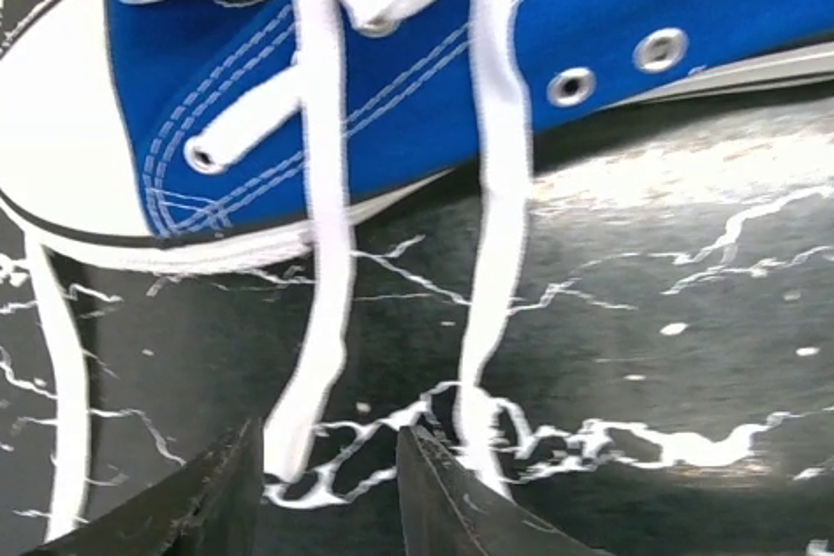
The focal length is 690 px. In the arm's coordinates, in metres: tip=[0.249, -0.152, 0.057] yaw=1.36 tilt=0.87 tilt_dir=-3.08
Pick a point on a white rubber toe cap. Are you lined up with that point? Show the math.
White rubber toe cap: at (64, 92)
Spot straight below the gripper: (382, 416)
Error right in the image ≈ -0.070 m
Error up in the image ≈ 0.083 m
Image right, in the arm's axes = (cos(yaw), sin(yaw)) = (cos(1.36), sin(1.36)) = (0.209, 0.978)
Image up, in the arm's axes = (-sin(yaw), cos(yaw)) = (-0.978, 0.209)
Move = error right × image right + error up × image up = -0.070 × (0.209, 0.978) + 0.083 × (-0.978, 0.209) = (-0.096, -0.051) m
Goal = tip + move = (0.249, -0.152) + (-0.096, -0.051) = (0.153, -0.203) m
Distance to move = √((-0.096)² + (-0.051)²) = 0.109 m
Lined up (within 0.02 m)? 0.109 ≥ 0.02, so no
